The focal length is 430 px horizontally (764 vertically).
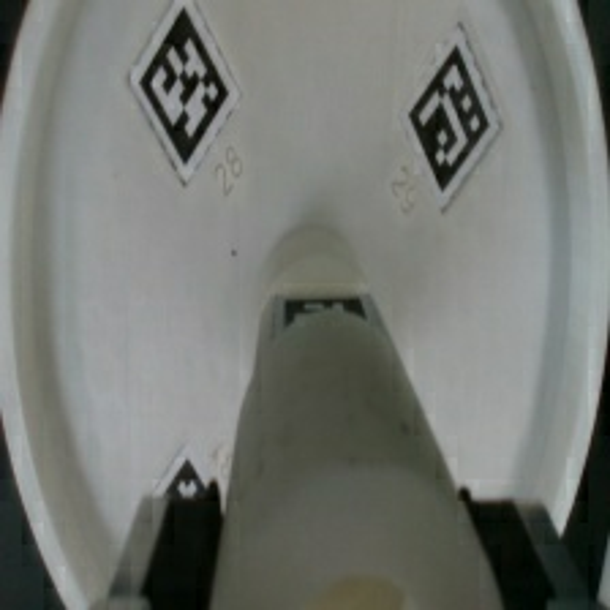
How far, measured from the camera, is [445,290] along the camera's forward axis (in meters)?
0.173

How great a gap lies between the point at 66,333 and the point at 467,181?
158 mm

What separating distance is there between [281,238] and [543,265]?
0.346 ft

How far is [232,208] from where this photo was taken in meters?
0.163

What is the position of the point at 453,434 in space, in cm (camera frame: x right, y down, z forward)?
(6.1, 3.2, 18.3)

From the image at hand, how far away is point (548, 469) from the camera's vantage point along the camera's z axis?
0.184 meters

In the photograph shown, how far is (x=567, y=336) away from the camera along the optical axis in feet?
0.582

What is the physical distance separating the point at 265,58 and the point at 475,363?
108mm

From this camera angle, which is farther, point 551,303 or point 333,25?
point 551,303

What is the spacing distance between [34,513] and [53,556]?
1.2cm

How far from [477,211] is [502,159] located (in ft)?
0.046

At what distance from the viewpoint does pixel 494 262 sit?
6.80 inches

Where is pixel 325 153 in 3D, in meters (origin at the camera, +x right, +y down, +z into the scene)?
(0.006, -0.031, 0.162)

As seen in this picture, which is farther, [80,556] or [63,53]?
[80,556]

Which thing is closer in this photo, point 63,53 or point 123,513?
point 63,53

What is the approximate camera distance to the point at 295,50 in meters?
0.156

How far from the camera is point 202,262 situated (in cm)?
16.5

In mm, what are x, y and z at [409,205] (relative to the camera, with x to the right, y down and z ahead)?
(39, -21, 167)

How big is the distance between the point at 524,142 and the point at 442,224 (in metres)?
0.035

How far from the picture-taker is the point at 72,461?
171mm

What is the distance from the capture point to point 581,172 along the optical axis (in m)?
0.166
